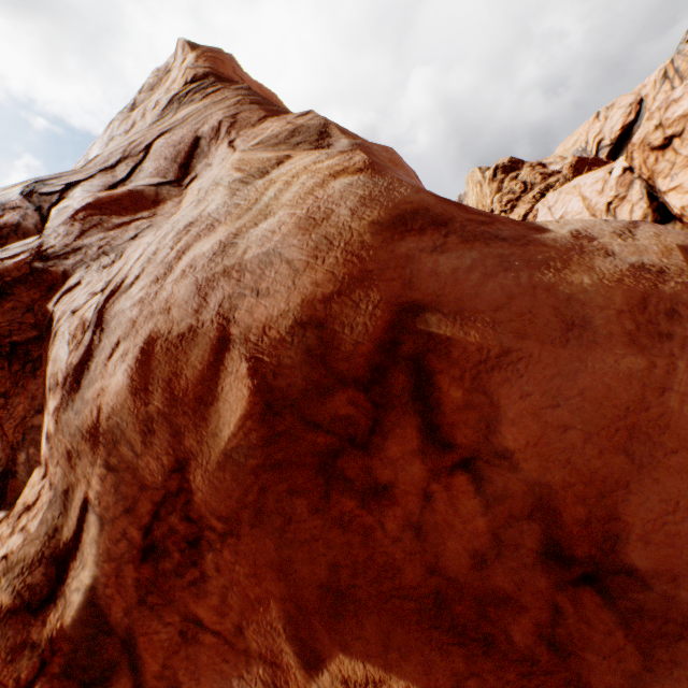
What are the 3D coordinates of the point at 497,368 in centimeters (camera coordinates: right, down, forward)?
(142, 22, 318)

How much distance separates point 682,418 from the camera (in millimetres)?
2998

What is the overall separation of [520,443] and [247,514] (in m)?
3.09

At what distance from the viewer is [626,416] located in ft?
10.0

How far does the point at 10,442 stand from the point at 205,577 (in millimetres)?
5815

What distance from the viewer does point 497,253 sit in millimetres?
3660

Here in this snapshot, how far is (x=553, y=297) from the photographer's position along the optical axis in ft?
10.9

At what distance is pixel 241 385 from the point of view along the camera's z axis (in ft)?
12.9

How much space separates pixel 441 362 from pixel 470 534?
172 centimetres

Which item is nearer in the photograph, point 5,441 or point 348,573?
point 348,573

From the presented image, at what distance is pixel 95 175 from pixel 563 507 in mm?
13669

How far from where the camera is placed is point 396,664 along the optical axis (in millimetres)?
3502

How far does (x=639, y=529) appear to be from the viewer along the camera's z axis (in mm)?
3109

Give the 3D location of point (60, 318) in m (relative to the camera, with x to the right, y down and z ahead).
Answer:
(-5.36, -0.48, 6.51)

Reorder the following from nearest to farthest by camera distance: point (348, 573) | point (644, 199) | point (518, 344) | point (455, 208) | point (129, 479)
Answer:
point (518, 344), point (348, 573), point (455, 208), point (129, 479), point (644, 199)

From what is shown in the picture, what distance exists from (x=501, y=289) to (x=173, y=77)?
17838 mm

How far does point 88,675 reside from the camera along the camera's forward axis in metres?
4.48

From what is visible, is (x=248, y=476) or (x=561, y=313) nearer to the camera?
(x=561, y=313)

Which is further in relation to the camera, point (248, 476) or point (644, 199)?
point (644, 199)

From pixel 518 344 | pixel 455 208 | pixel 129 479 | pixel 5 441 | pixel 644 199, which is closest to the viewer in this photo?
pixel 518 344

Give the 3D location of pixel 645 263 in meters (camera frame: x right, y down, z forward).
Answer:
(3.16, -0.84, 3.61)

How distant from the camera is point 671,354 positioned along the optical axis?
3.04 metres

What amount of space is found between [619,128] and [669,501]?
86941mm
